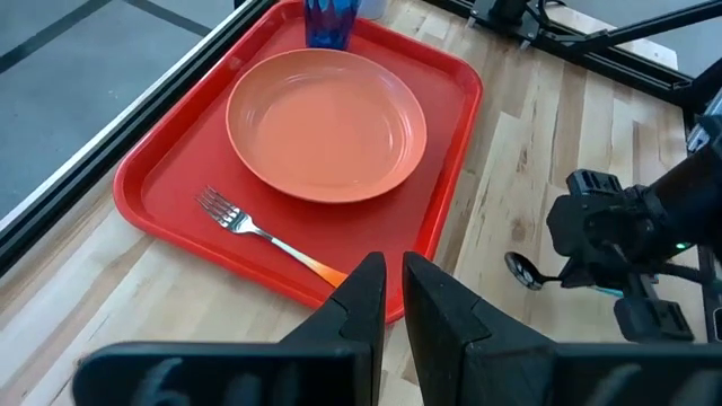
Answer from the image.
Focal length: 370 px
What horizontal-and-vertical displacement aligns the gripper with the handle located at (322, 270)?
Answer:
Left 5.6 centimeters and down 14.3 centimeters.
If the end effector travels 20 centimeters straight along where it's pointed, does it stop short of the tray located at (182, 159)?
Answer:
Yes.
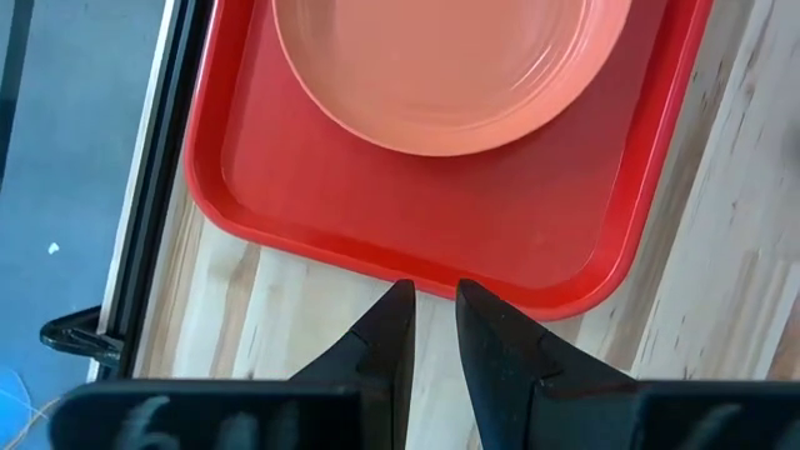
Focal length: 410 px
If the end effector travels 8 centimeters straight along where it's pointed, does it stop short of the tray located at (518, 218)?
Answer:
Yes.
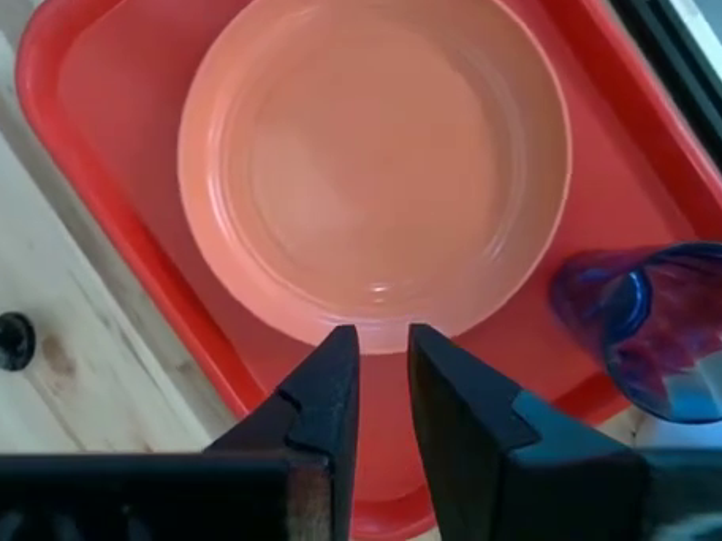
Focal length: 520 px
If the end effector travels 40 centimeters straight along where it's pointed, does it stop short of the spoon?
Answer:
No.
